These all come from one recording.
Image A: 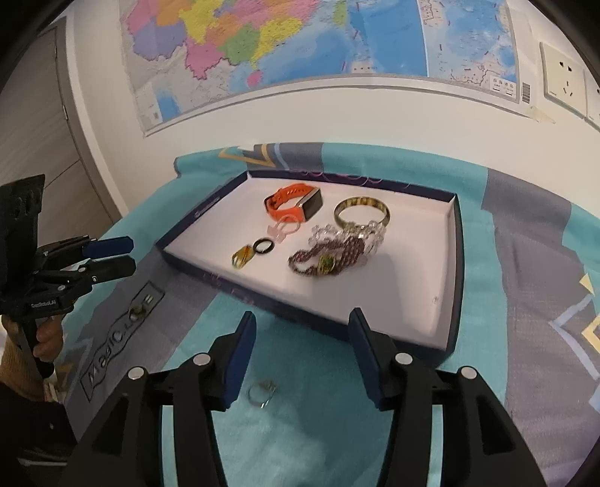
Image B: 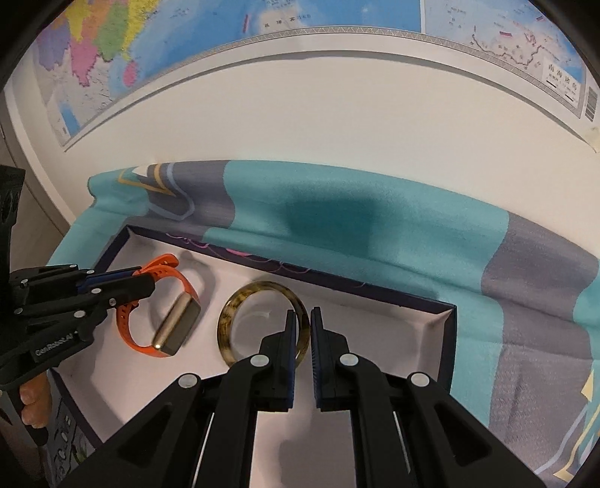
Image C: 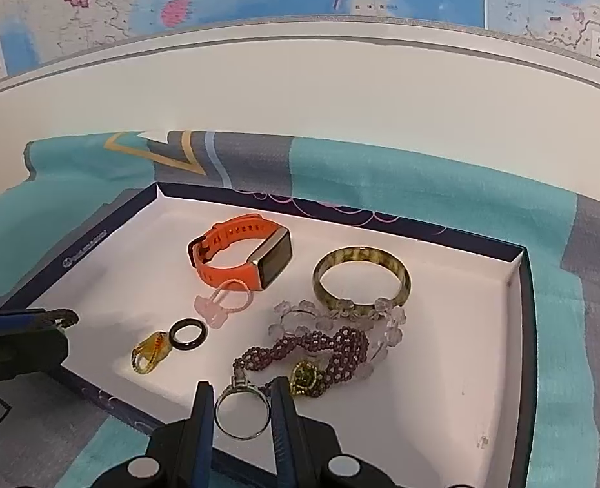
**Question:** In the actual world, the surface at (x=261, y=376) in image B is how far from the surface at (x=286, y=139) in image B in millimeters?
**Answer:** Somewhere around 170 mm.

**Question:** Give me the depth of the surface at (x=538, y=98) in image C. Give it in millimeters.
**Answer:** Somewhere near 256 mm.

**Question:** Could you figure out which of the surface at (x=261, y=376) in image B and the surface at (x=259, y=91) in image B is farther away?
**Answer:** I think the surface at (x=259, y=91) in image B.

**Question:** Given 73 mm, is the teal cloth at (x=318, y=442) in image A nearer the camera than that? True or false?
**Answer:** False.

